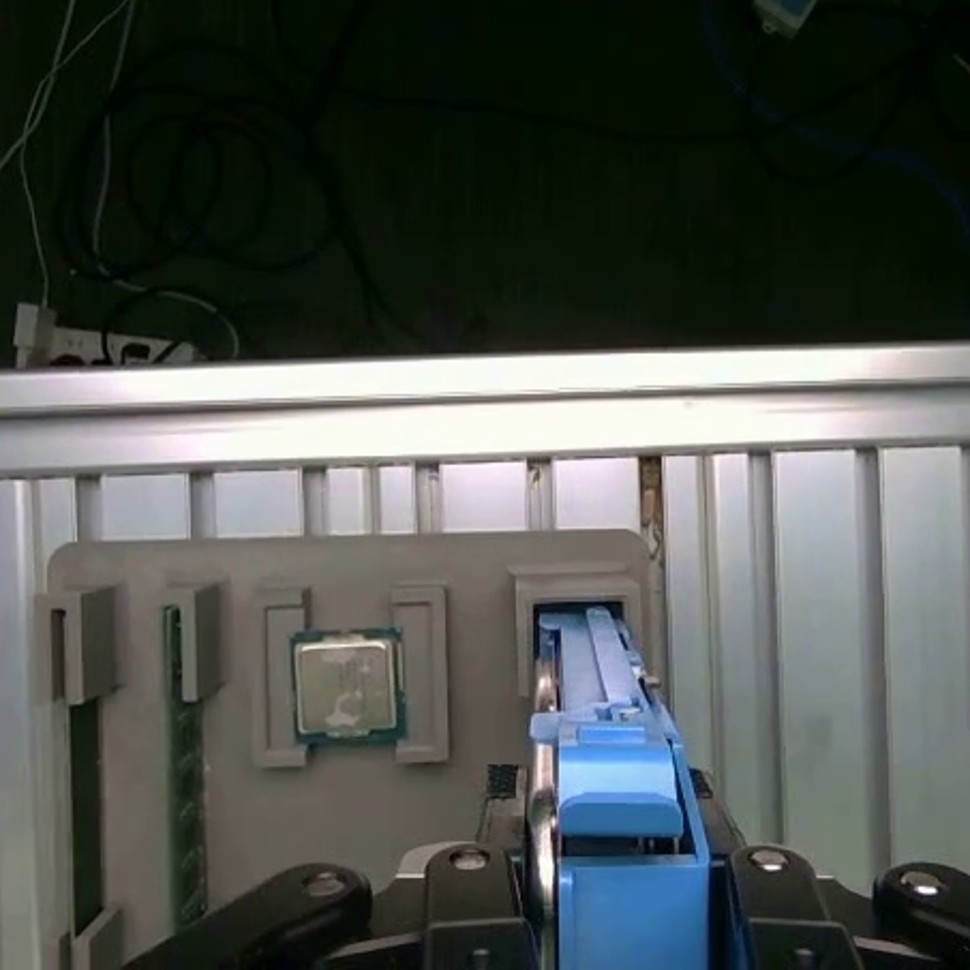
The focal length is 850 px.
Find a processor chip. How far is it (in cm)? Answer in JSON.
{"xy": [347, 684], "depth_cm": 28.0}
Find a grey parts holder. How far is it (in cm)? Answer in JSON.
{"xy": [155, 587], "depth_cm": 28.9}
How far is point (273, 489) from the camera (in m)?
0.300
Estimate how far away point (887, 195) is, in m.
1.159
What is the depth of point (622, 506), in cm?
30.5
